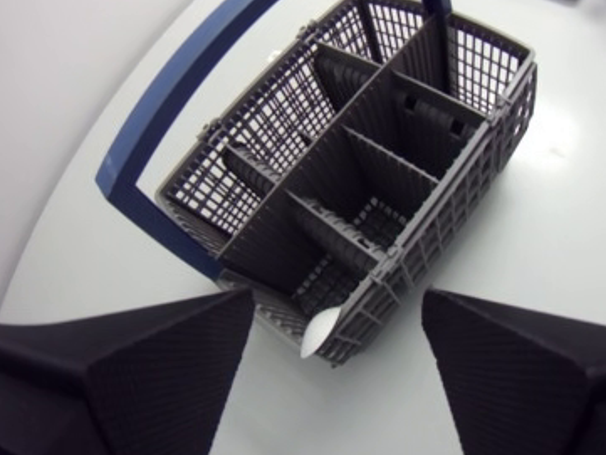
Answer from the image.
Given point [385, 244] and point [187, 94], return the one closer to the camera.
point [187, 94]

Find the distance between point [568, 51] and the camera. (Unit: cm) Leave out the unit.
29.0

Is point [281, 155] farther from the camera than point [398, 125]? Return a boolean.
true

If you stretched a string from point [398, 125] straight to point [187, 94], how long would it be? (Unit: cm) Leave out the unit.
16.8

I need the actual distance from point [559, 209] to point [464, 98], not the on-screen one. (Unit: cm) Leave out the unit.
11.9

